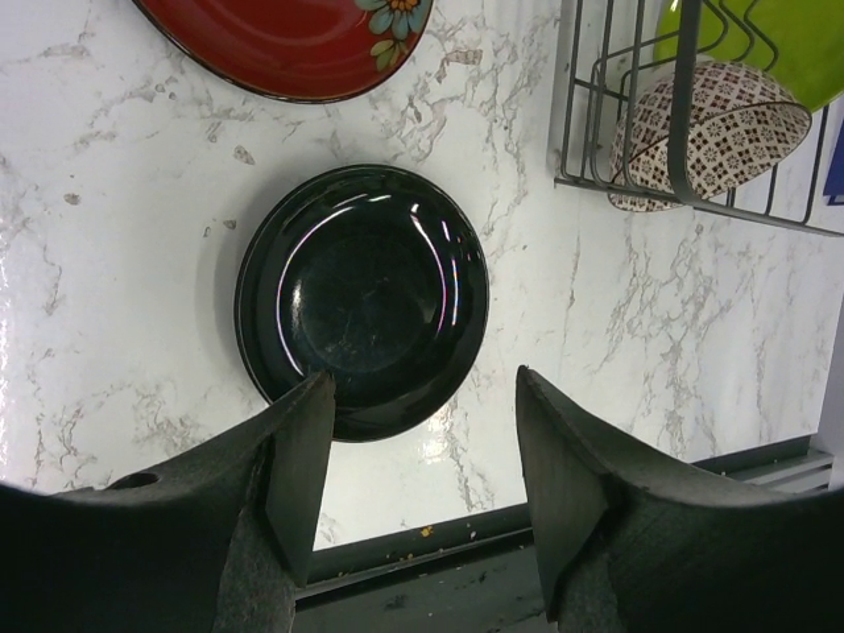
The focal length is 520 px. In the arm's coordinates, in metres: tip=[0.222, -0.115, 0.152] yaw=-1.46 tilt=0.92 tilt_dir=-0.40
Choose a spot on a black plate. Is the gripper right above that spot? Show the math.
Black plate: at (364, 284)
Spot straight below the gripper: (284, 330)
Error right in the image ~ 0.048 m
Error up in the image ~ 0.022 m
Image right, in the arm's axes = (cos(yaw), sin(yaw)) = (cos(-1.46), sin(-1.46)) = (0.111, -0.994)
Image up, in the arm's axes = (-sin(yaw), cos(yaw)) = (0.994, 0.111)
Move = error right * image right + error up * image up = 0.048 * (0.111, -0.994) + 0.022 * (0.994, 0.111) = (0.027, -0.045) m
Target = tip + move = (0.222, -0.115) + (0.027, -0.045) = (0.249, -0.160) m
Distance to move = sqrt(0.027**2 + (-0.045)**2) = 0.052 m
Lined up (within 0.02 m)? 0.052 >= 0.02, so no
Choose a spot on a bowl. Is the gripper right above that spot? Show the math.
Bowl: at (748, 121)
Spot straight below the gripper: (284, 330)
Error right in the image ~ 0.270 m
Error up in the image ~ 0.121 m
Image right, in the arm's axes = (cos(yaw), sin(yaw)) = (cos(-1.46), sin(-1.46)) = (0.111, -0.994)
Image up, in the arm's axes = (-sin(yaw), cos(yaw)) = (0.994, 0.111)
Move = error right * image right + error up * image up = 0.270 * (0.111, -0.994) + 0.121 * (0.994, 0.111) = (0.150, -0.255) m
Target = tip + move = (0.222, -0.115) + (0.150, -0.255) = (0.372, -0.370) m
Distance to move = sqrt(0.150**2 + (-0.255)**2) = 0.296 m
Lined up (within 0.02 m)? 0.296 >= 0.02, so no
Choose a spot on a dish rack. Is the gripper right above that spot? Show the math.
Dish rack: at (602, 85)
Spot straight below the gripper: (284, 330)
Error right in the image ~ 0.238 m
Error up in the image ~ 0.161 m
Image right, in the arm's axes = (cos(yaw), sin(yaw)) = (cos(-1.46), sin(-1.46)) = (0.111, -0.994)
Image up, in the arm's axes = (-sin(yaw), cos(yaw)) = (0.994, 0.111)
Move = error right * image right + error up * image up = 0.238 * (0.111, -0.994) + 0.161 * (0.994, 0.111) = (0.186, -0.219) m
Target = tip + move = (0.222, -0.115) + (0.186, -0.219) = (0.408, -0.334) m
Distance to move = sqrt(0.186**2 + (-0.219)**2) = 0.287 m
Lined up (within 0.02 m)? 0.287 >= 0.02, so no
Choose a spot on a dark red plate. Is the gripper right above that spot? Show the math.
Dark red plate: at (309, 52)
Spot straight below the gripper: (284, 330)
Error right in the image ~ 0.015 m
Error up in the image ~ 0.136 m
Image right, in the arm's axes = (cos(yaw), sin(yaw)) = (cos(-1.46), sin(-1.46)) = (0.111, -0.994)
Image up, in the arm's axes = (-sin(yaw), cos(yaw)) = (0.994, 0.111)
Move = error right * image right + error up * image up = 0.015 * (0.111, -0.994) + 0.136 * (0.994, 0.111) = (0.137, 0.000) m
Target = tip + move = (0.222, -0.115) + (0.137, 0.000) = (0.359, -0.115) m
Distance to move = sqrt(0.137**2 + 0.000**2) = 0.137 m
Lined up (within 0.02 m)? 0.137 >= 0.02, so no
